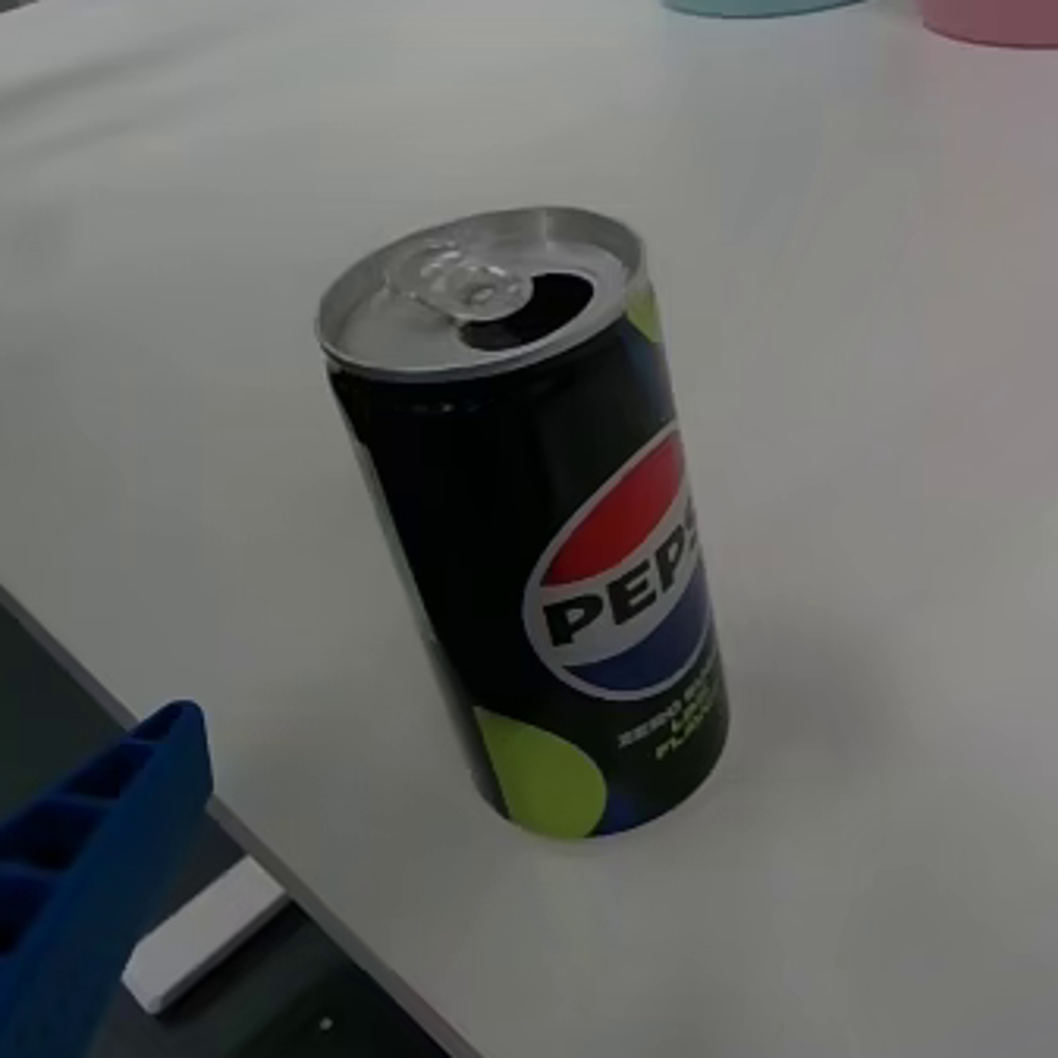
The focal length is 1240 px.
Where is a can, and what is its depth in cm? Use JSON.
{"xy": [516, 425], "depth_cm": 17.5}
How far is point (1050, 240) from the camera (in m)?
0.390
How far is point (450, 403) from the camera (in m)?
0.173
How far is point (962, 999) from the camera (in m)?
0.186
